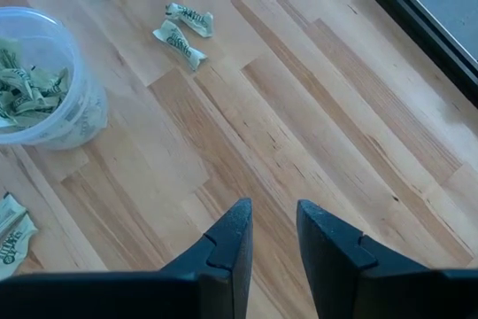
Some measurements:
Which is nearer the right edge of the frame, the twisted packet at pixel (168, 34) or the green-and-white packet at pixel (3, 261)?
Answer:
the twisted packet
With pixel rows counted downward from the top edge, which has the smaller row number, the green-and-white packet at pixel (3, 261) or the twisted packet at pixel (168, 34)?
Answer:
the twisted packet
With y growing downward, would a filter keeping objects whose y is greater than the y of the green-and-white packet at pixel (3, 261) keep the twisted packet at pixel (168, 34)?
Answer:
no
